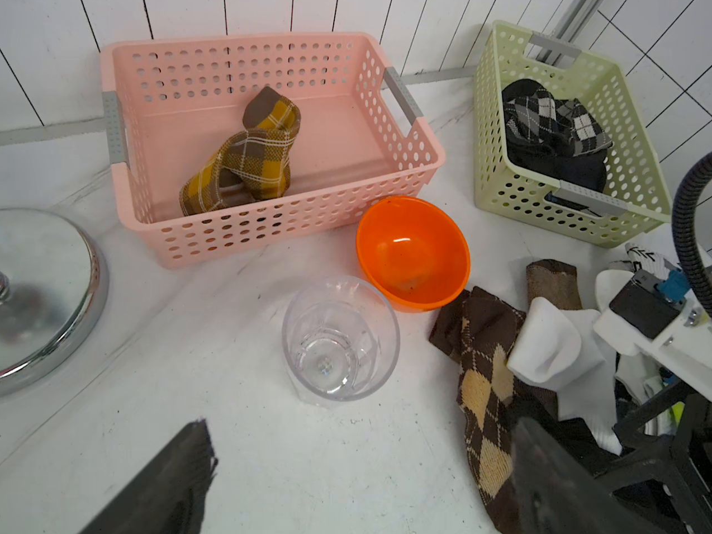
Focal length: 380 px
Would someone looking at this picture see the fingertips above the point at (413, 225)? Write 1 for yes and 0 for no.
0.
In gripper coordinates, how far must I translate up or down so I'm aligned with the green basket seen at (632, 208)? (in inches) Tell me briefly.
It's 3 inches down.
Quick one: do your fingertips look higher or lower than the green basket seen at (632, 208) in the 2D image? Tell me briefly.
In the 2D image, the fingertips appear lower than the green basket seen at (632, 208).
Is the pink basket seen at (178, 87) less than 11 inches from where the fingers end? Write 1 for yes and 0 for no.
0
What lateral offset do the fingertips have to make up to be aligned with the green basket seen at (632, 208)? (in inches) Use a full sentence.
Taken left-right from the claw, the green basket seen at (632, 208) is located 12 inches to the right.
